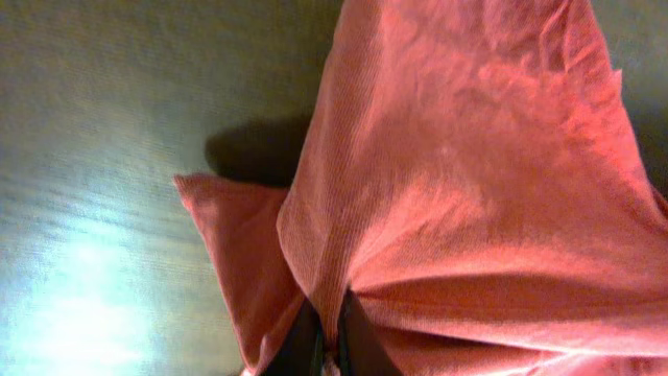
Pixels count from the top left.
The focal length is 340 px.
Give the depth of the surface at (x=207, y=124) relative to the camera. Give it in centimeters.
About 16.6 cm.
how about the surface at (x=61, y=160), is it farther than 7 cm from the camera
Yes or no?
Yes.
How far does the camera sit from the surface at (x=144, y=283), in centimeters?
Somewhere near 20.7 cm.
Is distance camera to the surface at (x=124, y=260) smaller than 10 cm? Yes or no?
No.
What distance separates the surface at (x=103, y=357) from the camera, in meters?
That's 0.233 m.
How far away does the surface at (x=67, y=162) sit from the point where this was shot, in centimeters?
16.9 cm.
